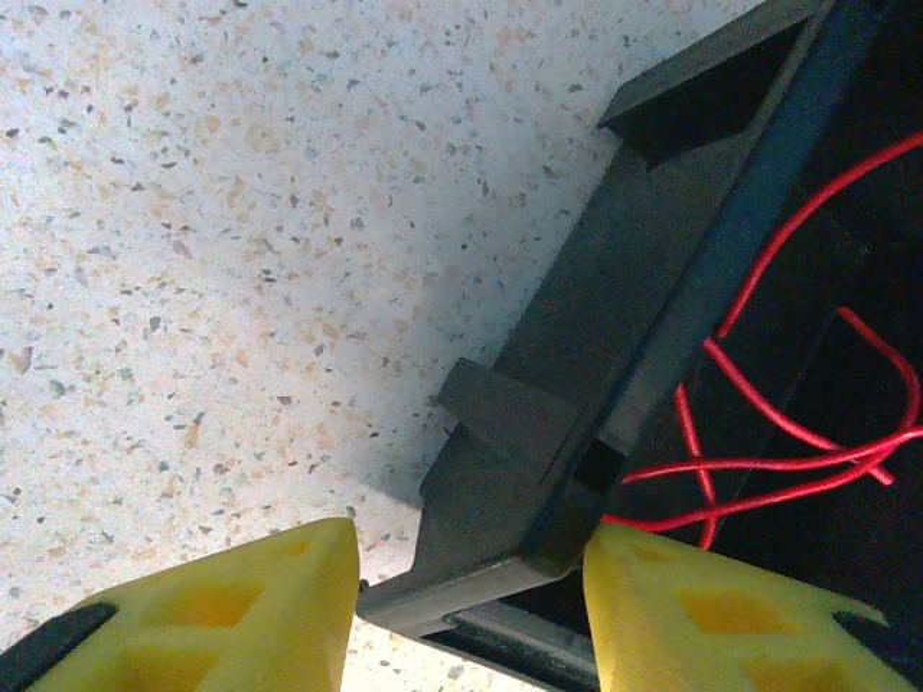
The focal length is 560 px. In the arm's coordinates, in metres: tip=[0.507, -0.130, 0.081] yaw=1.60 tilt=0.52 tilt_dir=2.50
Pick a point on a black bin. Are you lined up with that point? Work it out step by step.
Black bin: at (635, 274)
Going straight down, the gripper lands at: (469, 551)
Error right in the picture: about 0.037 m
Error up in the picture: about 0.046 m
Picture right, in the arm's axes = (cos(yaw), sin(yaw)) = (cos(1.60), sin(1.60)) = (-0.029, 1.000)
Picture up, in the arm's axes = (-sin(yaw), cos(yaw)) = (-1.000, -0.029)
Move = error right * picture right + error up * picture up = 0.037 * (-0.029, 1.000) + 0.046 * (-1.000, -0.029) = (-0.047, 0.036) m
New position = tip + move = (0.507, -0.130) + (-0.047, 0.036) = (0.460, -0.094) m
Length of the move = sqrt((-0.047)^2 + 0.036^2) = 0.059 m
Lined up (within 0.02 m)? 0.059 >= 0.02, so no
